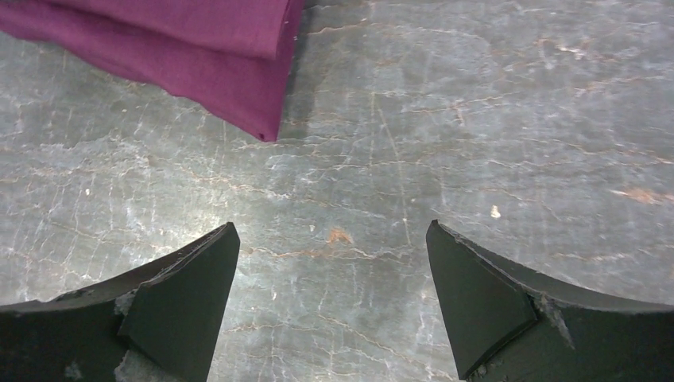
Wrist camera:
Please report the left/right offset of the purple cloth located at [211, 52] from the gripper. Use cm. Format: JSON Count right as positive.
=> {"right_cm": -7.8}
Looking down the gripper's axis, how far ahead of the tips is the purple cloth in cm? Format: JSON
=> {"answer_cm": 12.8}
